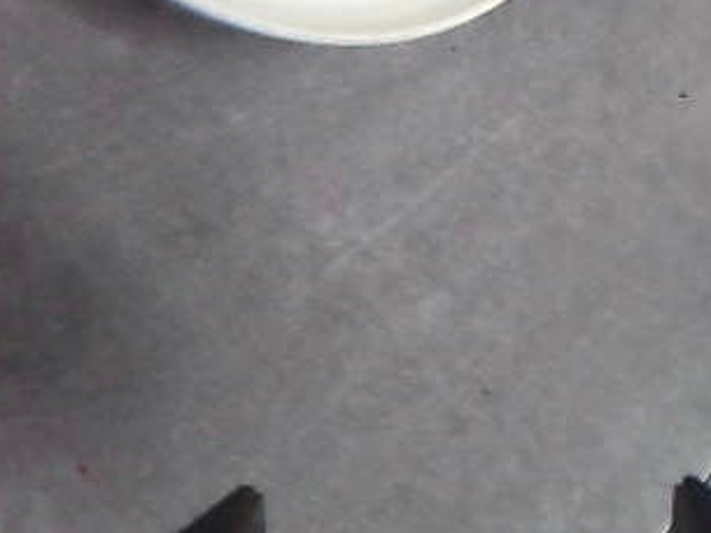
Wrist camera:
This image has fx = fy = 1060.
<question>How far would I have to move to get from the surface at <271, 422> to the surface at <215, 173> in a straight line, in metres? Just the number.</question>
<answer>0.080</answer>
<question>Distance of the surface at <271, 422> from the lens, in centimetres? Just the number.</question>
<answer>32.1</answer>
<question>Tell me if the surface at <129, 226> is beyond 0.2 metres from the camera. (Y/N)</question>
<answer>Y</answer>
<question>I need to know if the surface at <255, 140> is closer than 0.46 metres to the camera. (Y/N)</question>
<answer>Y</answer>
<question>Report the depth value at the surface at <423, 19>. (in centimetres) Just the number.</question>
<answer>37.2</answer>
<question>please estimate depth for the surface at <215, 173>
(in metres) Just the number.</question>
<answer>0.338</answer>
